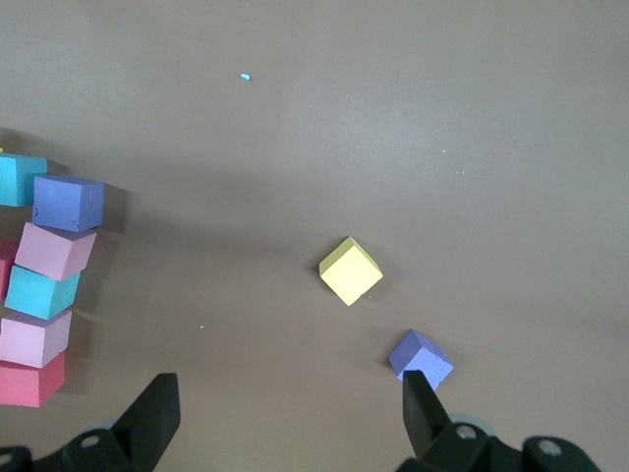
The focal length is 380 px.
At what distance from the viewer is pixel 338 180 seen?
0.54 m

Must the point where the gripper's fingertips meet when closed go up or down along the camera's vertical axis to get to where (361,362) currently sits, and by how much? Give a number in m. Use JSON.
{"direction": "down", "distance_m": 0.136}

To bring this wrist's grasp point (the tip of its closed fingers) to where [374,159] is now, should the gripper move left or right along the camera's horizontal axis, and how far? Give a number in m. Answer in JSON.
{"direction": "right", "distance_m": 0.092}

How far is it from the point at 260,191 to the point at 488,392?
1.587 feet

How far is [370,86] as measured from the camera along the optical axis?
0.51 m

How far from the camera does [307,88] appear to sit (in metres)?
0.51

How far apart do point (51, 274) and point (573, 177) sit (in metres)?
0.73

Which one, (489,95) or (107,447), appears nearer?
(107,447)

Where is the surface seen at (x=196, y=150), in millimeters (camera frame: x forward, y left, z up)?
(525, 167, 120)

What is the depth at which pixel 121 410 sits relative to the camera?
0.61 m

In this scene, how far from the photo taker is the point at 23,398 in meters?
0.54

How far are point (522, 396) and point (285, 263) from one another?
44.4cm

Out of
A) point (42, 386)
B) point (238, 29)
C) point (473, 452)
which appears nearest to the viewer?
point (473, 452)

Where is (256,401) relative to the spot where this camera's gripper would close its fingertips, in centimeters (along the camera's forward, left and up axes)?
(44.5, 8.7, -20.4)

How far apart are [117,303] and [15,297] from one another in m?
0.12

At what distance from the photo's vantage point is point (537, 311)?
58.2 centimetres

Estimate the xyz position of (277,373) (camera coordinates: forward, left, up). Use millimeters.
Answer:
(599, 61, -214)

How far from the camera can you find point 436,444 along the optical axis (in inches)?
3.97

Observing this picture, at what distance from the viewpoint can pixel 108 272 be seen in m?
0.56

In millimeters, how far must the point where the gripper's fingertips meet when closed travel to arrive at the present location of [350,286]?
348

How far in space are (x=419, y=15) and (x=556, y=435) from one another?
0.69 m

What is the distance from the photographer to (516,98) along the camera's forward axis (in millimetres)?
517

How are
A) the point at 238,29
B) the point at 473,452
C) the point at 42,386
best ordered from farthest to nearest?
1. the point at 42,386
2. the point at 238,29
3. the point at 473,452

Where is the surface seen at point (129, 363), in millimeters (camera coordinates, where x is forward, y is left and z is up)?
(592, 294, -197)

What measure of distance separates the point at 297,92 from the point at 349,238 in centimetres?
21.2

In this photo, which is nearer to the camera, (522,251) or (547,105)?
(547,105)
